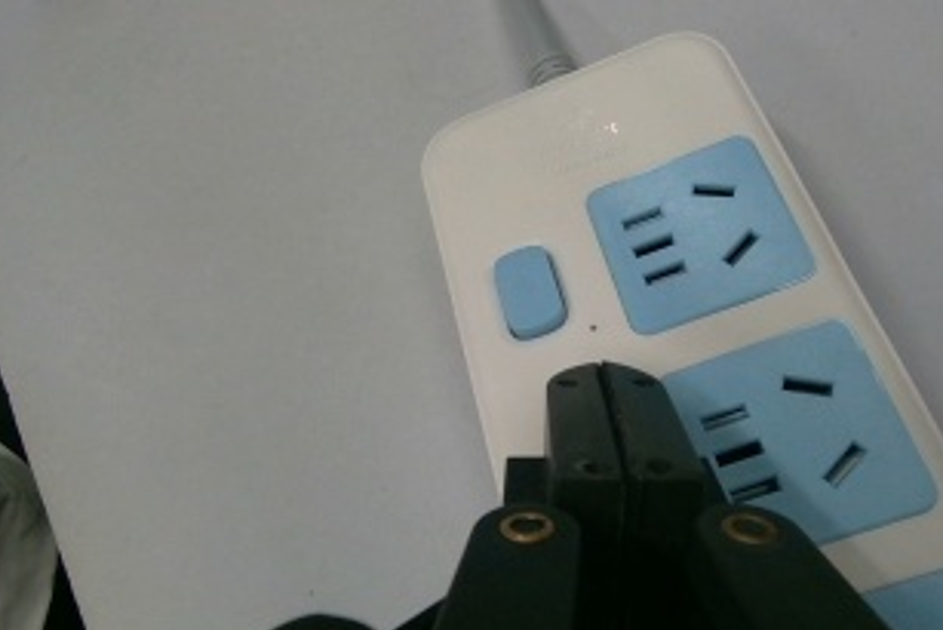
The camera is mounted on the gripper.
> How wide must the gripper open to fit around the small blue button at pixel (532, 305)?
about 1.1 centimetres
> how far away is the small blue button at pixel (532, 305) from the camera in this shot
about 12.5 centimetres
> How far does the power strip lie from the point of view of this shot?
about 12.5 centimetres
